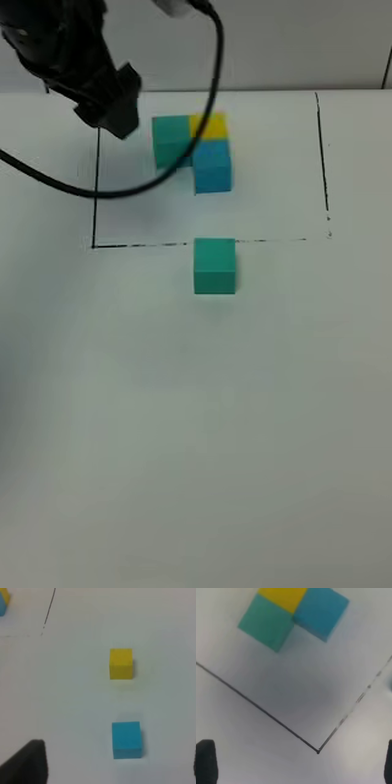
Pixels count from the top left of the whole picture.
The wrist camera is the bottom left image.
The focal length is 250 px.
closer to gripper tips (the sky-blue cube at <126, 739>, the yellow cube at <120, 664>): sky-blue cube
